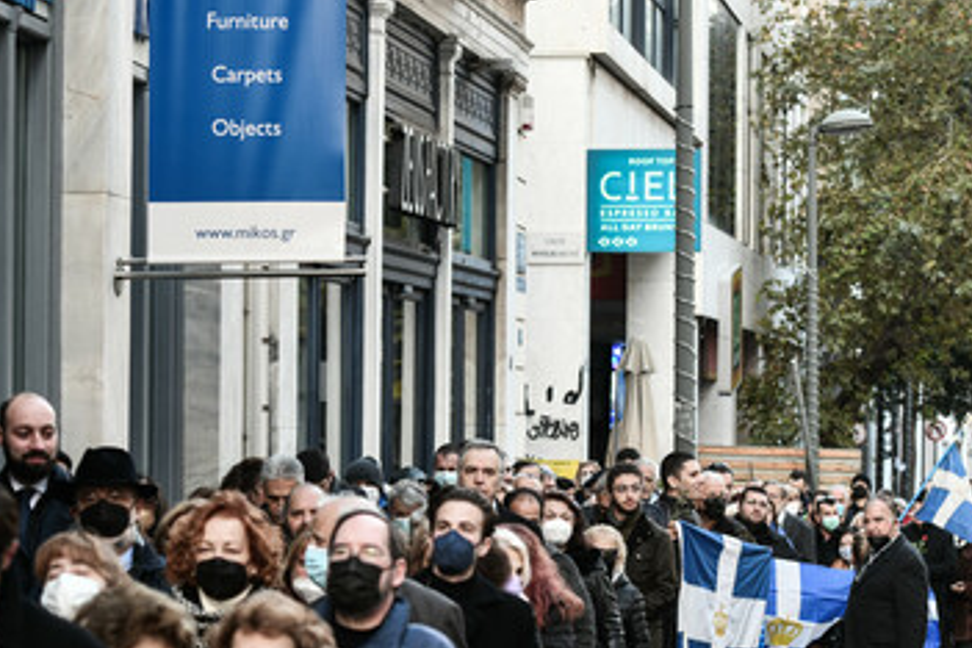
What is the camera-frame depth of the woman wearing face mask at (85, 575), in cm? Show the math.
Edges: (40, 604), (110, 547)
Real size parallel to the image plane: about 22.1 cm
Apparent size = sqrt((110 - 40)^2 + (604 - 547)^2) = 90 px
Focal length: about 2740 px
Depth = focal length * real size / apparent size = 2740 * 22.1 / 90 = 672.8 cm
